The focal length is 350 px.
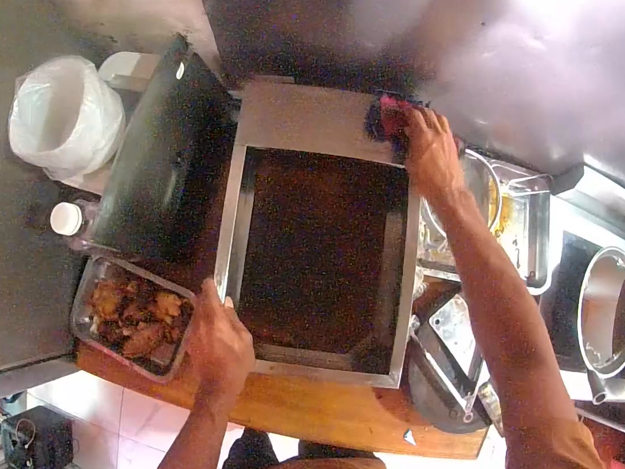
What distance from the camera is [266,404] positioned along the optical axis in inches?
24.35

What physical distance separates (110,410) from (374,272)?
132.6 centimetres

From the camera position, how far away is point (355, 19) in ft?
1.80

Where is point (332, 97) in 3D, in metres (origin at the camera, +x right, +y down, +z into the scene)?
(0.037, -0.220, 0.535)

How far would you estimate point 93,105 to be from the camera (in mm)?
343

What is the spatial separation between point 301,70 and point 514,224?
1.731 ft

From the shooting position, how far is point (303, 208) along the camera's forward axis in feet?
2.16

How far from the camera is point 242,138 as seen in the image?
512 mm

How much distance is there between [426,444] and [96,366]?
699 mm

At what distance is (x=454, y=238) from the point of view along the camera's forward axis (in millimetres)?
415

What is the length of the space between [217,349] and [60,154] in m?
0.31

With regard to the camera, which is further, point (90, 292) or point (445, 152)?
point (90, 292)

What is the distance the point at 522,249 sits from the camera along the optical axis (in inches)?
26.02

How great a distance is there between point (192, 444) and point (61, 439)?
1306 mm

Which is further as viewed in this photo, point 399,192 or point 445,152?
point 399,192

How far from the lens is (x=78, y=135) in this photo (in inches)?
13.20

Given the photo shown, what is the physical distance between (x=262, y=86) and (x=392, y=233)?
1.152 feet

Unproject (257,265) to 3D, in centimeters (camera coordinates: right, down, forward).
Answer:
(-10.2, 5.7, 64.4)

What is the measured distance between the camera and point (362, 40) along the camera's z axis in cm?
54.9

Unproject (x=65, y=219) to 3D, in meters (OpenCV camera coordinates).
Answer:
(-0.302, -0.024, 0.357)

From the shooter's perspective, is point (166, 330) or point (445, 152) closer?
point (445, 152)
